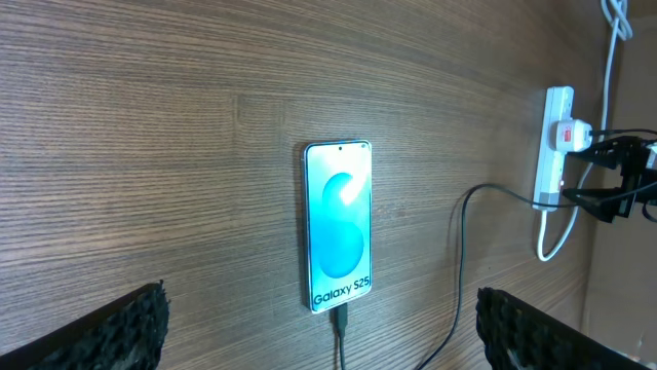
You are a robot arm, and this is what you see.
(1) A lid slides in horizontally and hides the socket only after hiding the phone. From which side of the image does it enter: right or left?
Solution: left
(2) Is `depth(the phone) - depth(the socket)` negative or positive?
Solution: negative
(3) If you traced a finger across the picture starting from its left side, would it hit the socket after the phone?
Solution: yes
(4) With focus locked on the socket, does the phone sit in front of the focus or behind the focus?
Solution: in front of the focus
